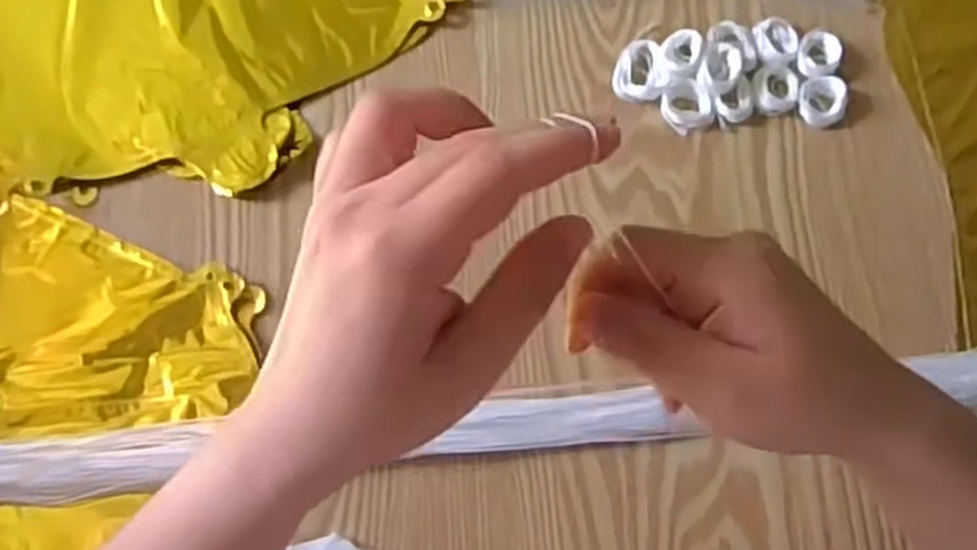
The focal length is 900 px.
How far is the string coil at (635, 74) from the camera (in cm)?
49.6
